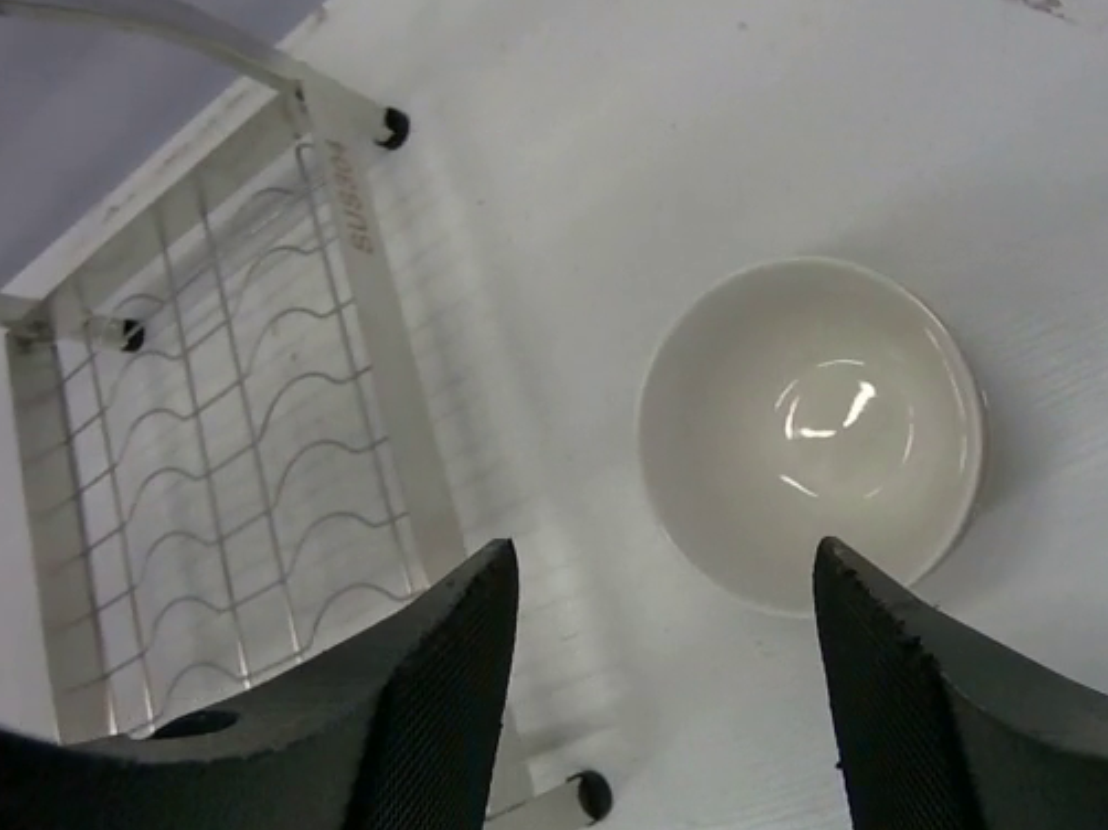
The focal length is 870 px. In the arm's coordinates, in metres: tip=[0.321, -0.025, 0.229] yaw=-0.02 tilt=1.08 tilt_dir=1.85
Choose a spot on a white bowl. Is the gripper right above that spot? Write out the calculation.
White bowl: pixel (813, 405)
Going straight down, the gripper lands at: (909, 534)
Offset right in the picture ≈ -0.037 m
Offset up in the picture ≈ 0.048 m
Picture right, in the arm's axes = (cos(yaw), sin(yaw)) = (cos(-0.02), sin(-0.02)) = (1.000, -0.020)
Picture up, in the arm's axes = (-sin(yaw), cos(yaw)) = (0.020, 1.000)
Move = offset right × picture right + offset up × picture up = -0.037 × (1.000, -0.020) + 0.048 × (0.020, 1.000) = (-0.036, 0.049) m
New position = tip + move = (0.321, -0.025) + (-0.036, 0.049) = (0.285, 0.024) m
Distance to move = √((-0.036)² + 0.049²) = 0.061 m
Lined up (within 0.02 m)? 0.061 ≥ 0.02, so no
